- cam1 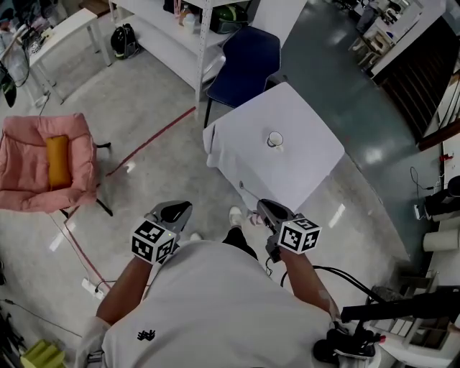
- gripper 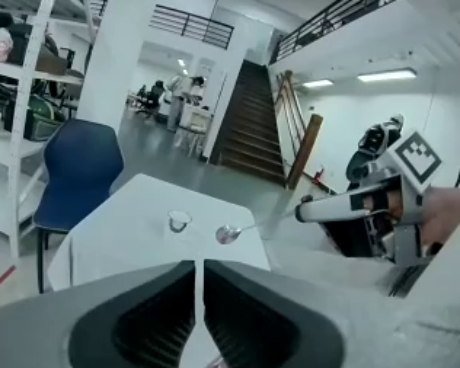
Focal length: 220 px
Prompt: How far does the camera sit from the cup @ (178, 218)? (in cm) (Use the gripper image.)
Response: 68

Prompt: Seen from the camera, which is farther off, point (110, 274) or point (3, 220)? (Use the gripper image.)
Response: point (3, 220)

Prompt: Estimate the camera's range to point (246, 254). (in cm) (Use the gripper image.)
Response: 82

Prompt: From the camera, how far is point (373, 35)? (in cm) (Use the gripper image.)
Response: 237

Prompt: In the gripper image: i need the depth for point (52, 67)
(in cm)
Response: 83

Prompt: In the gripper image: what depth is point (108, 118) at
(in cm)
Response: 125

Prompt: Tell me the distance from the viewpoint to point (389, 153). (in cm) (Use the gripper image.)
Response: 24

